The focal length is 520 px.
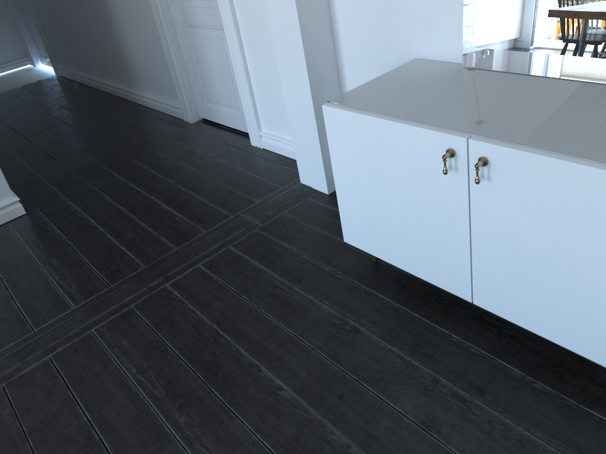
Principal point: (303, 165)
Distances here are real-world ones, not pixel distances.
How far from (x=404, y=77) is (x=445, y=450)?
19.6 feet

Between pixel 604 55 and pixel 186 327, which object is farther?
pixel 186 327

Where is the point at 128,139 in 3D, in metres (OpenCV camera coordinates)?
(-1.34, -0.19, 4.01)

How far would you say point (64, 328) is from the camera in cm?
215

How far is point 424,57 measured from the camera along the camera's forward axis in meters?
2.17

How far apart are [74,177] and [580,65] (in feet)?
10.2

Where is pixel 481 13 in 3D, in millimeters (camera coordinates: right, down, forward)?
(634, -540, 1852)

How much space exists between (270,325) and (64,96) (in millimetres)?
4466

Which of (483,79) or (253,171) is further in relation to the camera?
(483,79)

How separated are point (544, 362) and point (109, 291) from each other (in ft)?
5.80

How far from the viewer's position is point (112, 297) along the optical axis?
229 cm

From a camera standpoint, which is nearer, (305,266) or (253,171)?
(305,266)

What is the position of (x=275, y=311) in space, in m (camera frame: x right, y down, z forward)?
(-0.11, 0.58, 2.04)

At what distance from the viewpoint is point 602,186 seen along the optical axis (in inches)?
48.4

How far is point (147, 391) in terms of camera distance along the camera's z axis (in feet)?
5.89

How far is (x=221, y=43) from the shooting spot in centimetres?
341

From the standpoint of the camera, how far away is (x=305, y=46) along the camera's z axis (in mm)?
2413

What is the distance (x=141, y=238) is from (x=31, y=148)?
6.93 feet

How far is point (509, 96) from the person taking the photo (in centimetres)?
774

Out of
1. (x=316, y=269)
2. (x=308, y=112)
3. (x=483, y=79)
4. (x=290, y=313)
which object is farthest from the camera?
(x=483, y=79)

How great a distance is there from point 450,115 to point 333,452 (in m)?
6.75

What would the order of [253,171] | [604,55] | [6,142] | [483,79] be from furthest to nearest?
[483,79] → [6,142] → [253,171] → [604,55]

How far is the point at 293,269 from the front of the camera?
7.40ft
